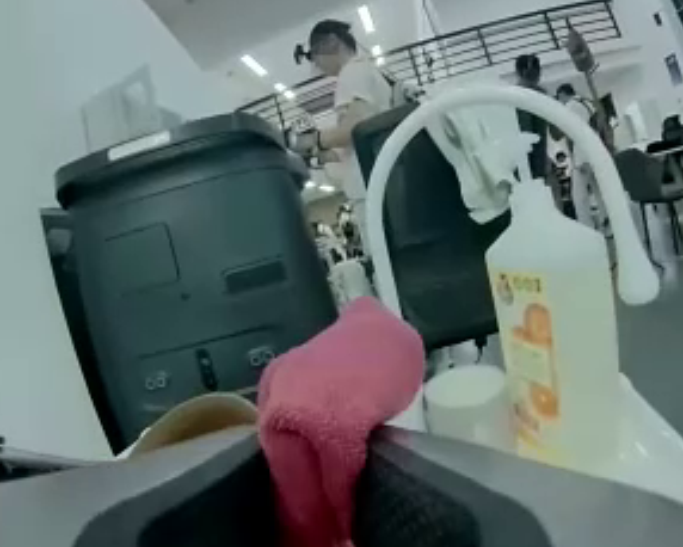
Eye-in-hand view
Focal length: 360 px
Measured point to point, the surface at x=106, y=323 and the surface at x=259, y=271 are 37 centimeters apart.
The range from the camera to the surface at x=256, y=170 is 72 centimeters.
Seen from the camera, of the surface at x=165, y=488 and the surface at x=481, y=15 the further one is the surface at x=481, y=15.
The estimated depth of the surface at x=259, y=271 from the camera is 72 centimeters.
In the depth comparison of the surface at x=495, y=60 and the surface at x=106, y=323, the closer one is the surface at x=106, y=323.
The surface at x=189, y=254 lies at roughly 69 centimeters from the camera.
